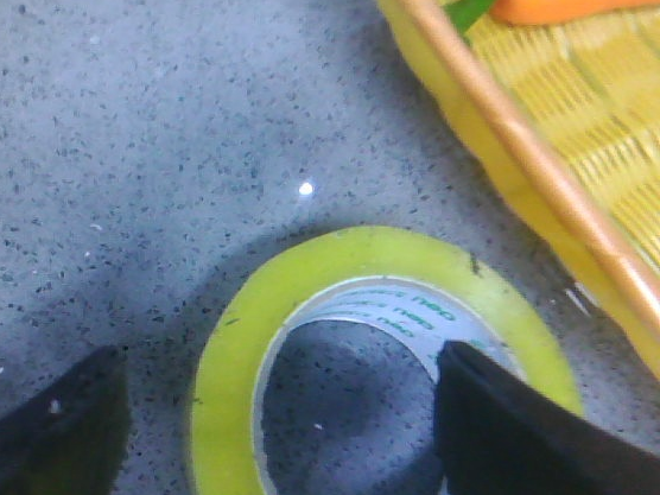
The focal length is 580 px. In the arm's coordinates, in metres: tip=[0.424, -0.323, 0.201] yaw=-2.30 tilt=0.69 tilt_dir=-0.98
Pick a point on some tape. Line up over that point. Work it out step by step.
Tape: pixel (405, 283)
Spot straight below the gripper: (245, 417)
Gap right in the image: about 0.046 m
Gap up in the image: about 0.040 m
Image right, in the arm's axes = (cos(yaw), sin(yaw)) = (cos(-2.30), sin(-2.30)) = (-0.666, -0.746)
Image up, in the arm's axes = (-sin(yaw), cos(yaw)) = (0.746, -0.666)
Move = gap right * image right + gap up * image up = 0.046 * (-0.666, -0.746) + 0.040 * (0.746, -0.666) = (-0.001, -0.061) m
Goal = tip + move = (0.424, -0.323) + (-0.001, -0.061) = (0.423, -0.384) m
Length of the move = sqrt((-0.001)^2 + (-0.061)^2) = 0.061 m
Already lined up (within 0.02 m)? 0.061 >= 0.02, so no
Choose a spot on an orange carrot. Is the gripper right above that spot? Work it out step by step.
Orange carrot: pixel (521, 4)
Spot straight below the gripper: (245, 417)
Gap right in the image: about 0.108 m
Gap up in the image: about 0.163 m
Image right, in the arm's axes = (cos(yaw), sin(yaw)) = (cos(-2.30), sin(-2.30)) = (-0.666, -0.746)
Image up, in the arm's axes = (-sin(yaw), cos(yaw)) = (0.746, -0.666)
Move = gap right * image right + gap up * image up = 0.108 * (-0.666, -0.746) + 0.163 * (0.746, -0.666) = (0.050, -0.189) m
Goal = tip + move = (0.424, -0.323) + (0.050, -0.189) = (0.474, -0.512) m
Length of the move = sqrt(0.050^2 + (-0.189)^2) = 0.196 m
Lined up (within 0.02 m)? 0.196 >= 0.02, so no
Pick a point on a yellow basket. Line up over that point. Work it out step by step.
Yellow basket: pixel (553, 105)
Spot straight below the gripper: (245, 417)
Gap right in the image: about 0.130 m
Gap up in the image: about 0.131 m
Image right, in the arm's axes = (cos(yaw), sin(yaw)) = (cos(-2.30), sin(-2.30)) = (-0.666, -0.746)
Image up, in the arm's axes = (-sin(yaw), cos(yaw)) = (0.746, -0.666)
Move = gap right * image right + gap up * image up = 0.130 * (-0.666, -0.746) + 0.131 * (0.746, -0.666) = (0.011, -0.184) m
Goal = tip + move = (0.424, -0.323) + (0.011, -0.184) = (0.435, -0.507) m
Length of the move = sqrt(0.011^2 + (-0.184)^2) = 0.184 m
Already lined up (within 0.02 m)? 0.184 >= 0.02, so no
